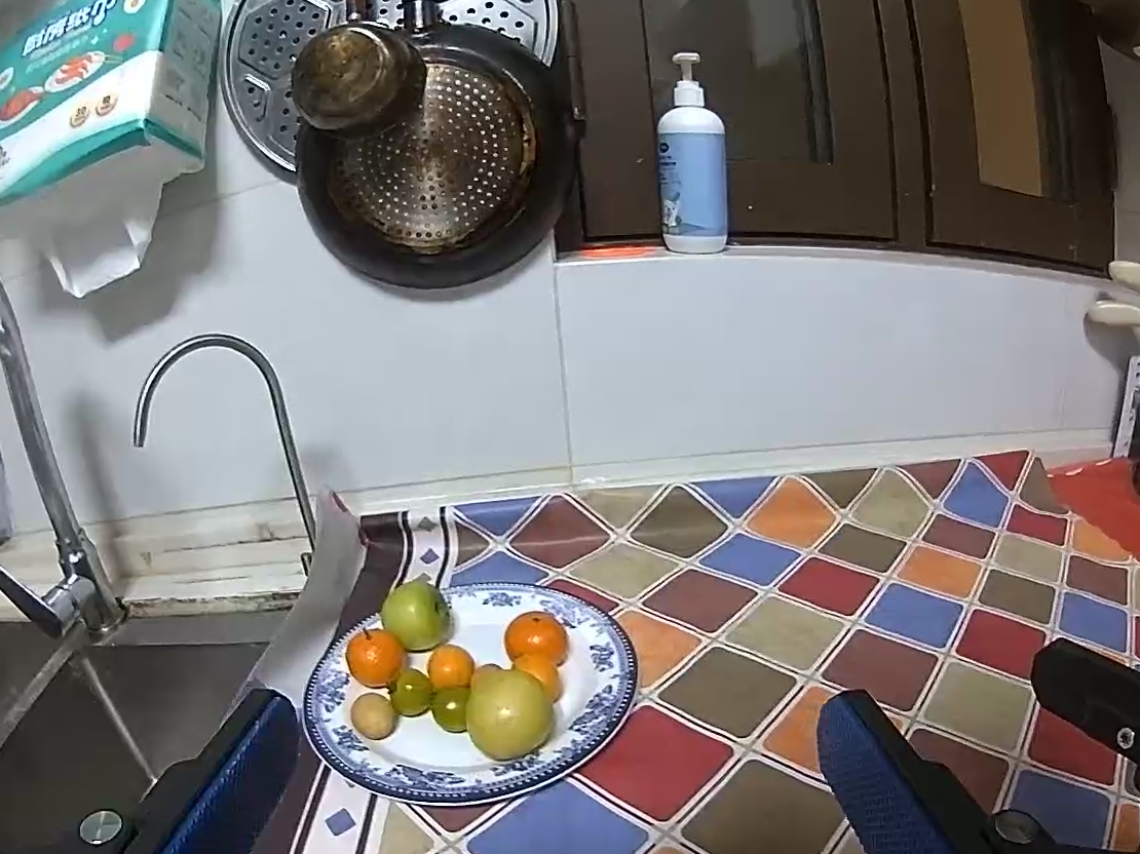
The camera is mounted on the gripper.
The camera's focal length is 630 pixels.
The side of the image the soap bottle must move toward to reach the blue-patterned white plate seen at (424, 765) is the left.
In the photo, the green apple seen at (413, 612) appears, relative to the soap bottle, more to the left.
Measured against the pan seen at (448, 194), the soap bottle falls to the right in the image.
To place the large yellow-green fruit seen at (510, 713) at the soap bottle, the robot would have to move it horizontally to the right in the image.
The pan seen at (448, 194) is the target; the vertical direction the large yellow-green fruit seen at (510, 713) needs to travel in the image is up.
